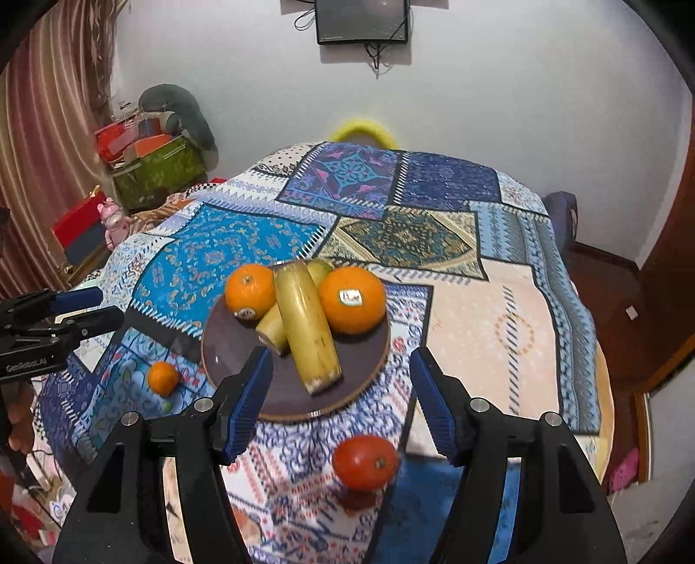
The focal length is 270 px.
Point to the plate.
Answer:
[226,347]

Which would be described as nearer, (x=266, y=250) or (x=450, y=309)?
(x=450, y=309)

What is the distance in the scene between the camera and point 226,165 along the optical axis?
57.44 inches

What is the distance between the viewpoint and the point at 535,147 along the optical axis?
0.926m

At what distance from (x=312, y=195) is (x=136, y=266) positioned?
33.8 cm

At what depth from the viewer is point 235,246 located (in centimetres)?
38.3

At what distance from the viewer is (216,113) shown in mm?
1198

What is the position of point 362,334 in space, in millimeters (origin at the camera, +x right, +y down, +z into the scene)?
(23, 47, 266)

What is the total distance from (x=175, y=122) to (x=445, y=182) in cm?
148.5

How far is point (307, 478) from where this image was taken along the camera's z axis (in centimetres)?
17.7

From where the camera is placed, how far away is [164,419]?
2.52 inches

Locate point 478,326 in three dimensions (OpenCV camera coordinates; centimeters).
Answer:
(15.4, 4.4, 26.9)

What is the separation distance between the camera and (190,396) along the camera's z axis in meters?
0.227

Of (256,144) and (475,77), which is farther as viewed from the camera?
(256,144)

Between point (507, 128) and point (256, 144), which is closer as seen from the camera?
point (507, 128)

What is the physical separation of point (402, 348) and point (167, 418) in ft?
0.761

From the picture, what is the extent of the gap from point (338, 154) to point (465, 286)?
41.9 centimetres

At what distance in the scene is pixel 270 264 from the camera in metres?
0.353

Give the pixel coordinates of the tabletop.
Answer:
(500, 321)
